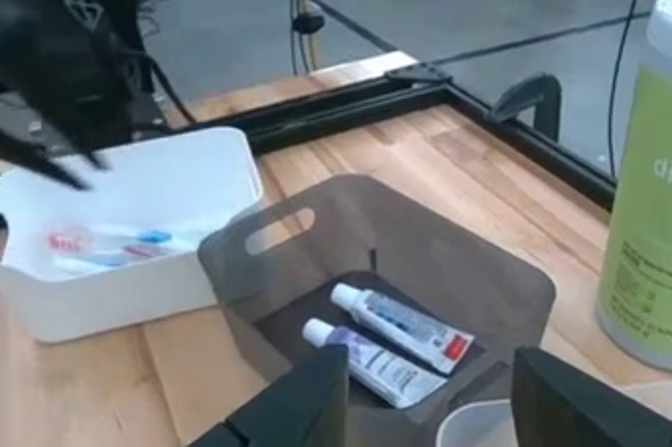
In the wrist camera frame, the gripper points at the white toothpaste tube at (403, 383) by going down.
